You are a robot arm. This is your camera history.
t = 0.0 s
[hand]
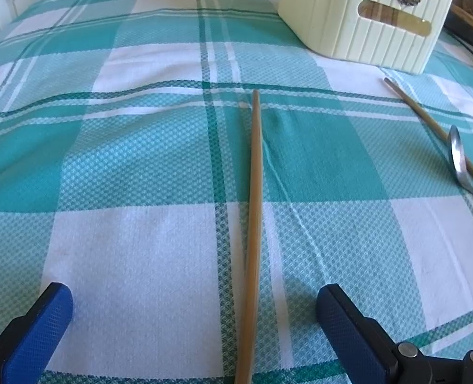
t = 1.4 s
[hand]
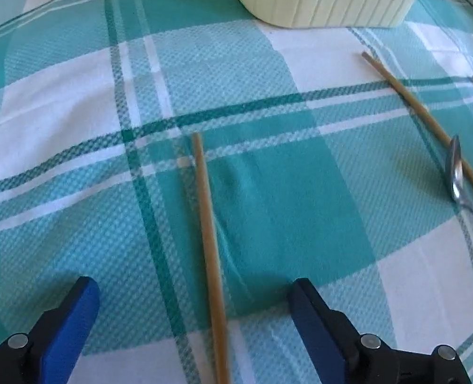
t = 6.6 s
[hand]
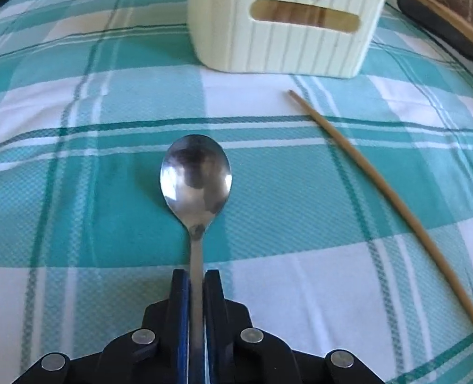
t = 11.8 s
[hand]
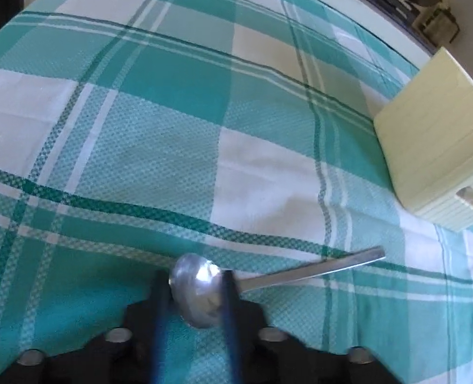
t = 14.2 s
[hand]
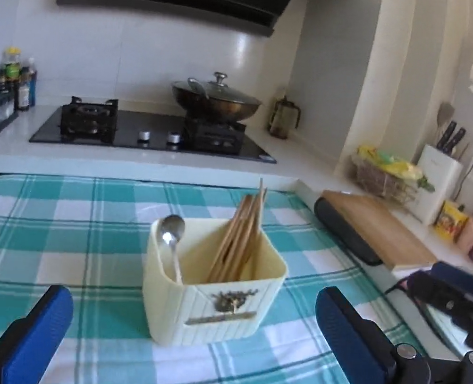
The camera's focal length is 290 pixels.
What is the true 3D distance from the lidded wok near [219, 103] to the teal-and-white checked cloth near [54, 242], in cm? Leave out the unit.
62.8
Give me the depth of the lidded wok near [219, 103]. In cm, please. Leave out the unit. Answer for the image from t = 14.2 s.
87.3
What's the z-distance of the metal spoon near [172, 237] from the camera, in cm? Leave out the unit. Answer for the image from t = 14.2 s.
38.8
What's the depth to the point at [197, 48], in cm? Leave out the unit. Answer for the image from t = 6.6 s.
22.8
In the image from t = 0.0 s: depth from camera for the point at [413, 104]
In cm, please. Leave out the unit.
21.4
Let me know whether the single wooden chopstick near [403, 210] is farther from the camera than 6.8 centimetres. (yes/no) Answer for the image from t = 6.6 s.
Yes
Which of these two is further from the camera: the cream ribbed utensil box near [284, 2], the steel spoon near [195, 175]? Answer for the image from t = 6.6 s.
cream ribbed utensil box
